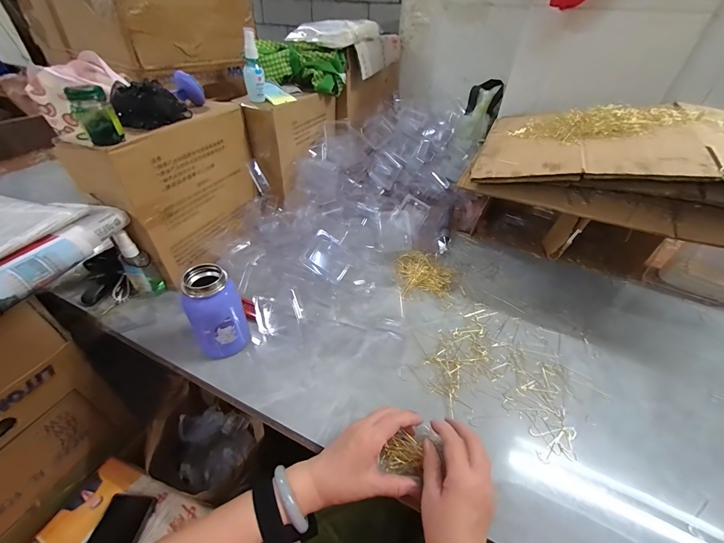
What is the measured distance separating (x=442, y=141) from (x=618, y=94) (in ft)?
1.423

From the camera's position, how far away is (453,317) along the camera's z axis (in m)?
0.572

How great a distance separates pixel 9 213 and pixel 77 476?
506 millimetres

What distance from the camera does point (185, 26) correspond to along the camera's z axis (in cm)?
70.2

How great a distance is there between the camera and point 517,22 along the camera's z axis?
2.763 feet

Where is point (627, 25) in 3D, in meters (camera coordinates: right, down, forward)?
(0.596, -0.554, 0.686)

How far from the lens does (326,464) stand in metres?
0.338

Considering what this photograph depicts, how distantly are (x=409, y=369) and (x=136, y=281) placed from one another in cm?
50.2

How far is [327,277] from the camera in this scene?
613 millimetres

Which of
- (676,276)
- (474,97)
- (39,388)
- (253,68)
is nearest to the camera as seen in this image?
(39,388)

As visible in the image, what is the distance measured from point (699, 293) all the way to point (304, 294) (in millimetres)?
873

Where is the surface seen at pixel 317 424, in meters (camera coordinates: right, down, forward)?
(-0.060, 0.207, 0.411)

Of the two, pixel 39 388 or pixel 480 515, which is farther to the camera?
pixel 39 388

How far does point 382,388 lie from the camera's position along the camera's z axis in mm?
459

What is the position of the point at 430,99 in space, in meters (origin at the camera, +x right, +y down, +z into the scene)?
(0.231, -0.582, 1.030)

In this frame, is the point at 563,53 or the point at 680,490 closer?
the point at 680,490

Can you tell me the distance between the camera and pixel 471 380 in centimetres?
47.1

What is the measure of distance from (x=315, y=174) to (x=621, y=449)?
0.724 m

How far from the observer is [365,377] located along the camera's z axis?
47.1 centimetres

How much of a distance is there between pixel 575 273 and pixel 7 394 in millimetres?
1067

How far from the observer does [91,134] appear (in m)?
0.422

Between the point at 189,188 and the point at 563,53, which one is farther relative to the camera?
the point at 563,53

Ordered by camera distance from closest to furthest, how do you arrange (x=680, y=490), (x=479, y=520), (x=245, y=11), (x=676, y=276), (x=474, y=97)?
(x=479, y=520) → (x=680, y=490) → (x=676, y=276) → (x=245, y=11) → (x=474, y=97)
